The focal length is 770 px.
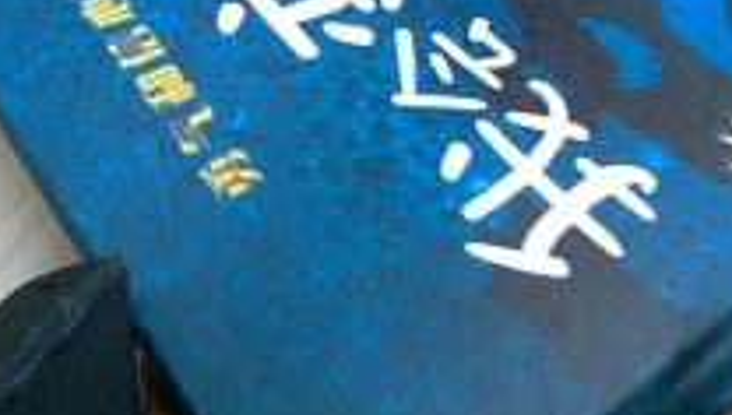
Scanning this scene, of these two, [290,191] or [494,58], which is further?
[494,58]

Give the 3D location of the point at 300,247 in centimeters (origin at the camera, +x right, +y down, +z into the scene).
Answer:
(-0.9, 0.6, 10.3)

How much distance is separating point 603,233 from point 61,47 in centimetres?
8.9

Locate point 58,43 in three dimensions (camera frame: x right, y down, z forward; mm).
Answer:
(-49, -26, 124)

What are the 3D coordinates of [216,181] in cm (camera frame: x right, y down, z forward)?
(-2.1, -0.4, 10.9)

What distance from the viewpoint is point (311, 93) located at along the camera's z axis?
4.87 inches

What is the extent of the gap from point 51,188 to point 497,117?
68mm

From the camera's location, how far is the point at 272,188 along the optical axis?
10.9 centimetres

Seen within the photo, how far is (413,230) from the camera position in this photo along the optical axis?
10.7cm

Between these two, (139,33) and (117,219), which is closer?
(117,219)

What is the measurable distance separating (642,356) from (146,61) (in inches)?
3.42

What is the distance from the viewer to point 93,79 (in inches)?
4.71

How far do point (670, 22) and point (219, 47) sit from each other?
0.09 m

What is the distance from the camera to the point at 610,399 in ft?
0.31

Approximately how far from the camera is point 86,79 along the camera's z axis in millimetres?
119

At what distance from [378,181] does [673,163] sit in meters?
0.05

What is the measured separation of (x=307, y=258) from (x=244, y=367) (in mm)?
17

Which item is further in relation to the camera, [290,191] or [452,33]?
[452,33]

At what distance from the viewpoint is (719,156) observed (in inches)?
4.98

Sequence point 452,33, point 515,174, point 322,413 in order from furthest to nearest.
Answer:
point 452,33
point 515,174
point 322,413

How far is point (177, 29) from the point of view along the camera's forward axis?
0.13 metres

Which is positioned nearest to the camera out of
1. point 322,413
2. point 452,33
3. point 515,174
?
point 322,413

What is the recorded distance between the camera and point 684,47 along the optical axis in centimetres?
14.5
